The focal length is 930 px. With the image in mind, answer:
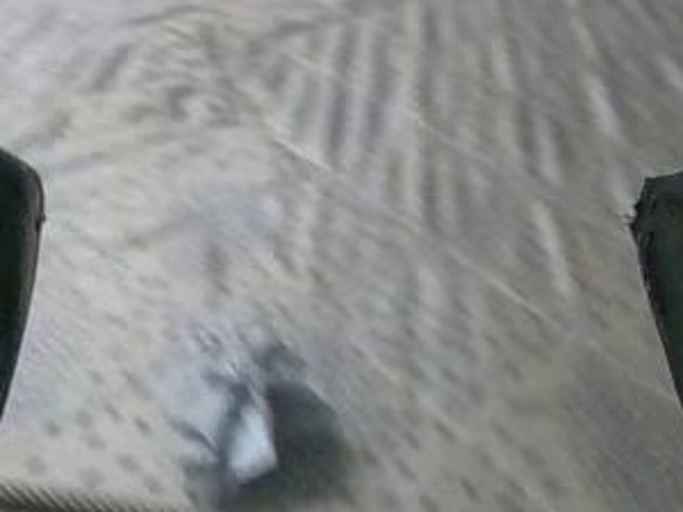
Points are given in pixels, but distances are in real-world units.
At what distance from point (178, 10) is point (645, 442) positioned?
55.4 centimetres

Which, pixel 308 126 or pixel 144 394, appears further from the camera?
pixel 308 126

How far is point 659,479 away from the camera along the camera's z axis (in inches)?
17.28

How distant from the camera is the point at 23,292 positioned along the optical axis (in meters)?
0.095

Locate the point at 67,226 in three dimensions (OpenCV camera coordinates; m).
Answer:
(-0.167, -0.018, 0.556)

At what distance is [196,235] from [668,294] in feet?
1.543

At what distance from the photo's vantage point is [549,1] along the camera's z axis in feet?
2.880

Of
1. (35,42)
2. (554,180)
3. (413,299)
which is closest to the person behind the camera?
(413,299)

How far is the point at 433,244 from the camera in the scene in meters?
0.564

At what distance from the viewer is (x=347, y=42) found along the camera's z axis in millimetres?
781

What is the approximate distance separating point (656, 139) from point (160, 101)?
1.195 feet

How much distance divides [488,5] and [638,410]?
0.496 metres

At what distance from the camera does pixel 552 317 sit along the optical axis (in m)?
0.519

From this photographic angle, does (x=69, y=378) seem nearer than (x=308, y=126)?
Yes

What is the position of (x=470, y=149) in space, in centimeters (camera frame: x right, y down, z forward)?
(8.9, -7.5, 65.4)

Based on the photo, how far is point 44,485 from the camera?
1.355ft

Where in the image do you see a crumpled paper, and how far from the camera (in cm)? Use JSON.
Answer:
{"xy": [231, 415], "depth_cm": 40.1}

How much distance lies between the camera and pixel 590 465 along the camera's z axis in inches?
17.43
